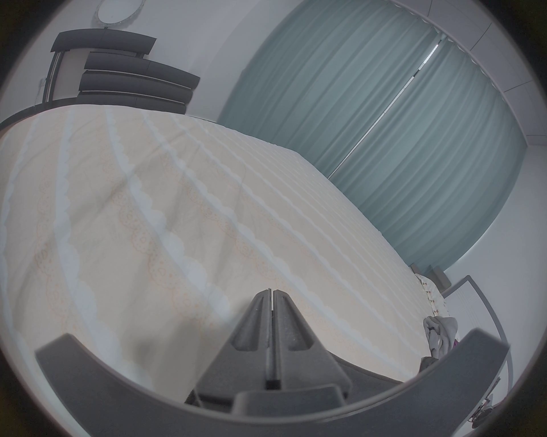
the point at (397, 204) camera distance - 1.09 meters
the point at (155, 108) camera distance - 1.01 meters
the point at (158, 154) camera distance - 0.17 meters
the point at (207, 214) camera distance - 0.15 meters
